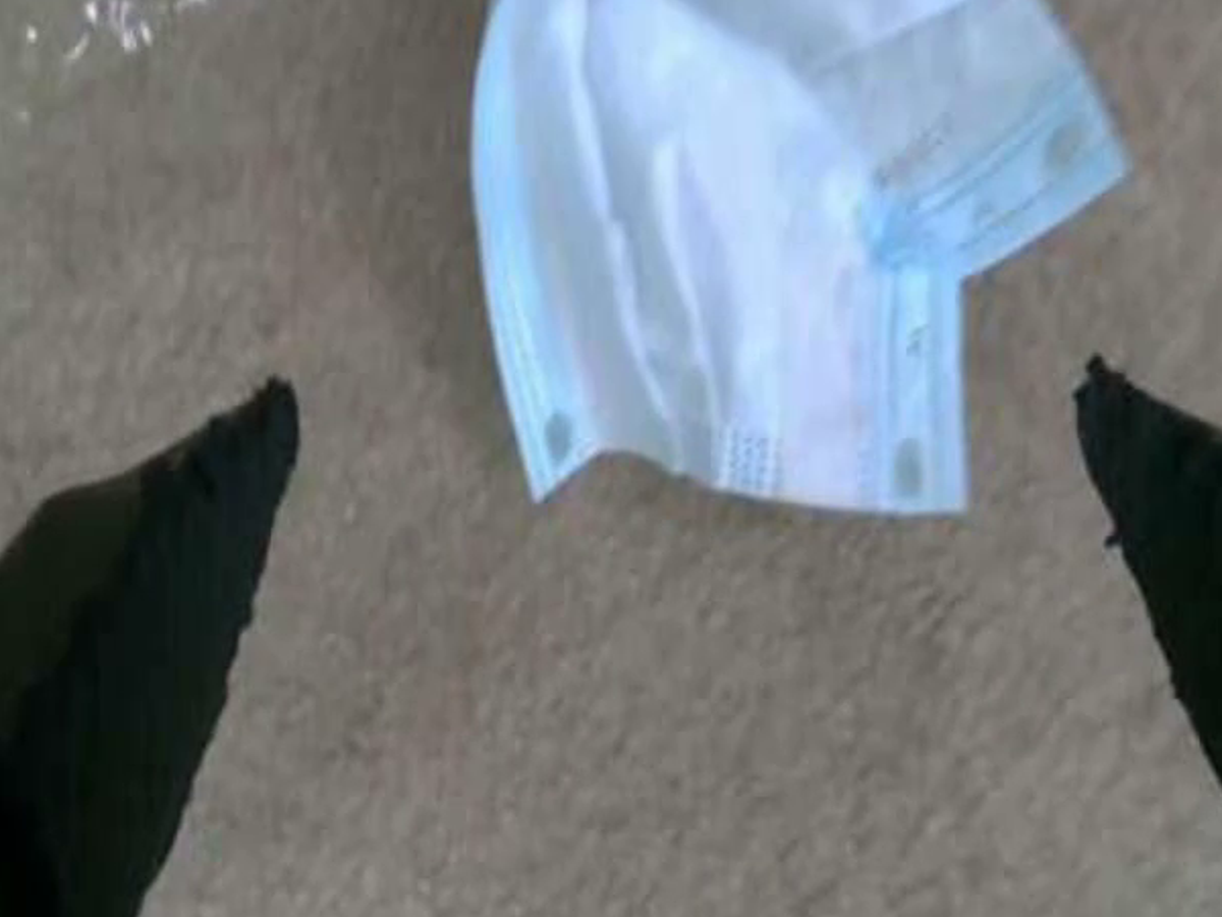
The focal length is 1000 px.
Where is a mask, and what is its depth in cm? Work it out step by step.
Location: (776, 196)
Edges: (470, 170), (1112, 125)
Span in pixels = √((1112 − 470)² + (170 − 125)²) = 644 px
True span ≈ 10.8 cm
Distance from the camera = focal length × true span ÷ span in pixels = 1000 × 10.8 ÷ 644 = 16.8 cm
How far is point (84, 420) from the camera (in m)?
0.191
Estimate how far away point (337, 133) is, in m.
0.188
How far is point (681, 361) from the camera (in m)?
0.171
